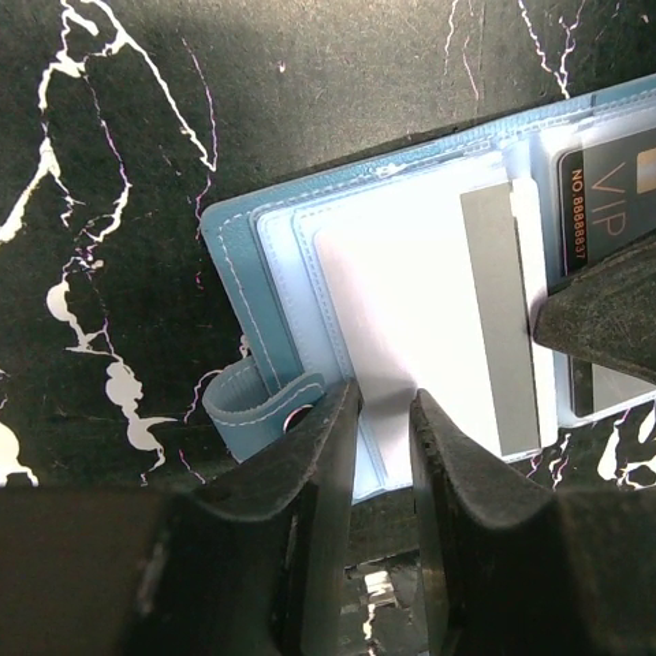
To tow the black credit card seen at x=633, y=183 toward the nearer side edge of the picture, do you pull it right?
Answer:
yes
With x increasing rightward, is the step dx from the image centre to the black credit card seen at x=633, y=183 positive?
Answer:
yes
